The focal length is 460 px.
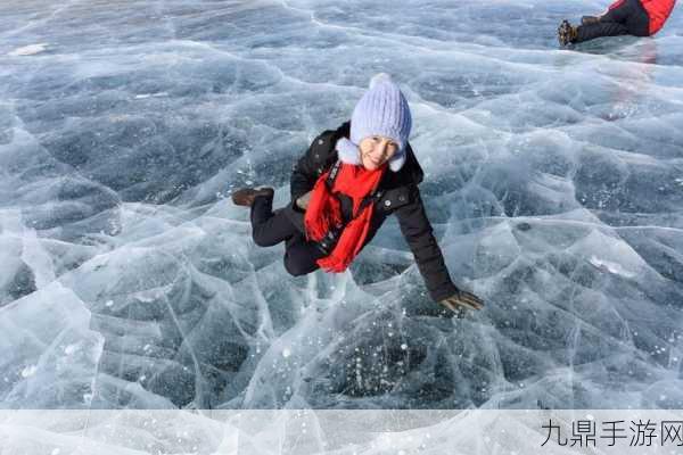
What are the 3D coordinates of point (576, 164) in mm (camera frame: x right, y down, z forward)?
(1403, -377, 2742)

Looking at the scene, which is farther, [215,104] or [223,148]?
[215,104]

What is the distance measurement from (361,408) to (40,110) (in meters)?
3.47

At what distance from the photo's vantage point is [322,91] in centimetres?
370

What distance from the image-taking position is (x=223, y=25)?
5.59m

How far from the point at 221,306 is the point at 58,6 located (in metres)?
7.20

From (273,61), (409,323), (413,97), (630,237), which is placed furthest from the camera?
(273,61)

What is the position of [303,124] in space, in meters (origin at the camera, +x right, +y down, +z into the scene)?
(-0.27, -0.73, 3.25)

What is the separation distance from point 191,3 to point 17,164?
4730 millimetres

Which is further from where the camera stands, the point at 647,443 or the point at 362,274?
the point at 362,274

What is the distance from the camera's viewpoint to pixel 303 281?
81.8 inches

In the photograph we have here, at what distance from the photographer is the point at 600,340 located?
5.82 ft

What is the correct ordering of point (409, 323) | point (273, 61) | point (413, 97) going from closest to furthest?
1. point (409, 323)
2. point (413, 97)
3. point (273, 61)

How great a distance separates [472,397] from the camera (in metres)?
1.61

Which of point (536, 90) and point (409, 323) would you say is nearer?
point (409, 323)

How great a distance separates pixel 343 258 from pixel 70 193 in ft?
5.91

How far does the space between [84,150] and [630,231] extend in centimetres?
328

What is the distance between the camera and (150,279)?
2.09m

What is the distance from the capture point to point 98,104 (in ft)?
12.0

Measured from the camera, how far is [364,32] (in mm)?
5109

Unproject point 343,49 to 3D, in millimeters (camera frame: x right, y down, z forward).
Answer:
(17, -1785, 4602)

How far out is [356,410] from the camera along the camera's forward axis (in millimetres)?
1590

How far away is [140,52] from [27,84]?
1.10 meters
